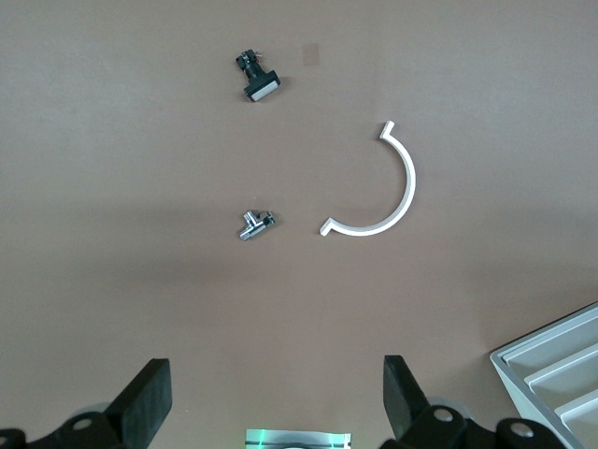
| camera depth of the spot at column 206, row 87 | 53cm. |
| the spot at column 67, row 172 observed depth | 56cm. |
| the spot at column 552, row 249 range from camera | 57cm. |
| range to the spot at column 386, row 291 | 59cm. |
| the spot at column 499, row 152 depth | 54cm. |
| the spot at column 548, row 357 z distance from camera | 58cm. |
